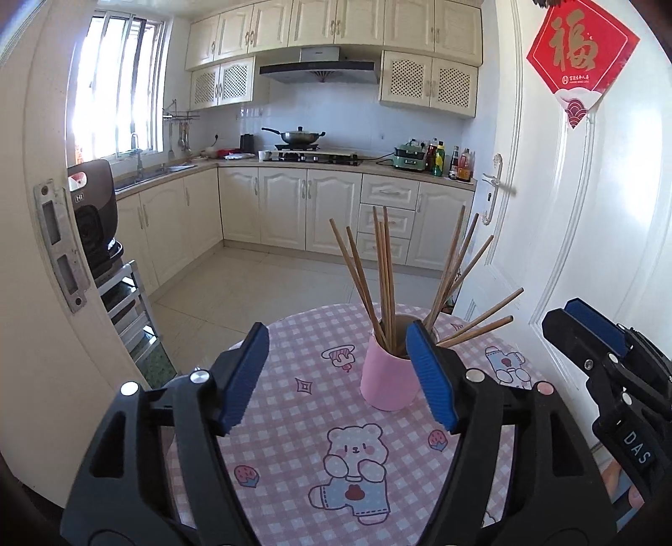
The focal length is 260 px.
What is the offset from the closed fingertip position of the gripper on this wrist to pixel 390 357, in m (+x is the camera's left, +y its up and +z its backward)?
(-0.055, -0.066, -0.120)

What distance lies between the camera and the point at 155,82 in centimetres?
144.2

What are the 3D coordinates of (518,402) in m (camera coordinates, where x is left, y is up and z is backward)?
(-0.062, -0.049, -0.063)

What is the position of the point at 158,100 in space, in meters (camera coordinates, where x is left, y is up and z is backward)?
(1.588, 1.398, -1.548)

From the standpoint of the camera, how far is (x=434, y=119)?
74.44 inches

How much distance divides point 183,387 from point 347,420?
0.900 ft

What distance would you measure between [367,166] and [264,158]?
0.85m

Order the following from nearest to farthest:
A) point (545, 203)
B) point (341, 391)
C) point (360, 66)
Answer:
point (341, 391) → point (545, 203) → point (360, 66)

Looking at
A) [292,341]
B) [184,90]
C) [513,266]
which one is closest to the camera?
[292,341]

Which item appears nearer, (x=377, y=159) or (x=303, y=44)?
(x=303, y=44)

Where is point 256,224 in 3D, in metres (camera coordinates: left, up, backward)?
(0.684, 0.290, -2.090)

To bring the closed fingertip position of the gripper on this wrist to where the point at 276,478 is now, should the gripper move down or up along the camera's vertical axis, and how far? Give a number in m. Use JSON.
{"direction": "down", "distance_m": 0.203}

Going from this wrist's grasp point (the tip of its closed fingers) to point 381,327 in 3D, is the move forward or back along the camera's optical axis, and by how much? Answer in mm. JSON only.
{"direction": "forward", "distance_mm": 170}

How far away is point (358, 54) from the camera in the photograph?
5.294 ft

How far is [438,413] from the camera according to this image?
76mm

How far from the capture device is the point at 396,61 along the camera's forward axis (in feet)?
4.95

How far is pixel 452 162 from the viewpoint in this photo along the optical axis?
1.71 metres

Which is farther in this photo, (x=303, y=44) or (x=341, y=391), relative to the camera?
(x=303, y=44)

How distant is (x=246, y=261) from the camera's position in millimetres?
2022

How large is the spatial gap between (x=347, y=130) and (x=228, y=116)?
1.26m

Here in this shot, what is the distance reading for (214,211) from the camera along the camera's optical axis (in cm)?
200.0

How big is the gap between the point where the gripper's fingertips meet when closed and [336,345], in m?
0.29

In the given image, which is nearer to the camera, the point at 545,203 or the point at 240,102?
the point at 545,203

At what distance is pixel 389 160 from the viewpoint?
81.96 inches

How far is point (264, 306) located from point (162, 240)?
2.744ft

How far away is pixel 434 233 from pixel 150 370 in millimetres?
1893

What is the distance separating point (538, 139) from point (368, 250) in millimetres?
1569
